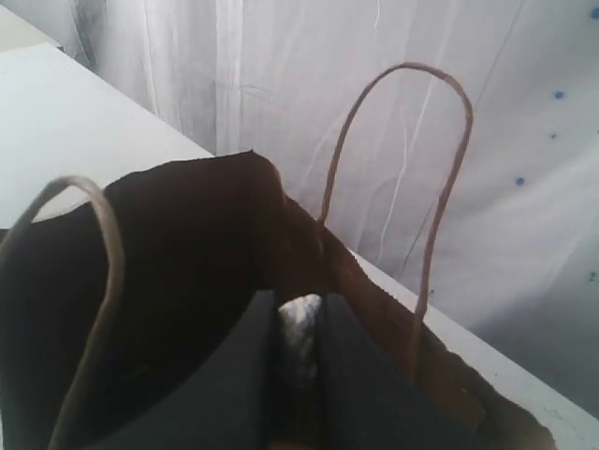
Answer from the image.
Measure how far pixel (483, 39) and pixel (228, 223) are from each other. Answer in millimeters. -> Looks like 342 millimeters.
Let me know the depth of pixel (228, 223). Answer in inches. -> I'd estimate 12.6 inches.
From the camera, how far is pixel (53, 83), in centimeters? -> That's 84.1 centimeters.
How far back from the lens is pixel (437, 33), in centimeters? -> Close to 50.9 centimeters.
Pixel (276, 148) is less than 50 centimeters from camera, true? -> No.
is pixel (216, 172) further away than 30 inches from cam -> No.
